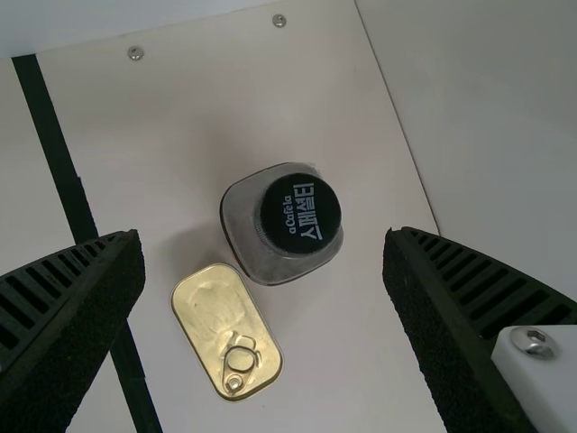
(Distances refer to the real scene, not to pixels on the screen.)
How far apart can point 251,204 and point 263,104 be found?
180mm

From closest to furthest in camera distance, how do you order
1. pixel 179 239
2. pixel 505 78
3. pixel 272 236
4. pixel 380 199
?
pixel 272 236, pixel 505 78, pixel 179 239, pixel 380 199

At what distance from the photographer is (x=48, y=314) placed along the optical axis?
74mm

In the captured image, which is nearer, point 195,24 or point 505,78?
point 505,78

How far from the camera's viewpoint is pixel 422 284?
0.09 m

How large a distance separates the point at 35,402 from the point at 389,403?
33.4 cm

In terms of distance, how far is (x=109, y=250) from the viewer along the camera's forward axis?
99 millimetres

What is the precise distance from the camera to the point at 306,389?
0.32 meters

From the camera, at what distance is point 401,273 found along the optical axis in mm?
100

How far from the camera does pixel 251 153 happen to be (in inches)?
12.98

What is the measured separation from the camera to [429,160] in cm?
34.3

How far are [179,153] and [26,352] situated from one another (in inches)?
10.65

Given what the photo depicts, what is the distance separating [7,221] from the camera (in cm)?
28.6

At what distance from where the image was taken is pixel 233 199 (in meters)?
0.20

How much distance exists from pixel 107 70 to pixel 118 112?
0.129ft

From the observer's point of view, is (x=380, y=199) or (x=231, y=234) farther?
(x=380, y=199)

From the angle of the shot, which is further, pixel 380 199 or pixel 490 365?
pixel 380 199

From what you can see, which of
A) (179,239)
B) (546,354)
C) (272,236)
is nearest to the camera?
(546,354)

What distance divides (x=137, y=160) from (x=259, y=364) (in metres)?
0.20

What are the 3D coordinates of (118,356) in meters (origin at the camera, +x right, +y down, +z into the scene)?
(-0.141, 0.116, 0.290)

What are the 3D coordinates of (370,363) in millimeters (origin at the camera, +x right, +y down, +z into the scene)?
(76, 138, 330)

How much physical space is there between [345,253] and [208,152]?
158 millimetres

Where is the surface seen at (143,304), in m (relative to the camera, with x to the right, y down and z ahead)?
(-0.123, 0.075, 0.298)
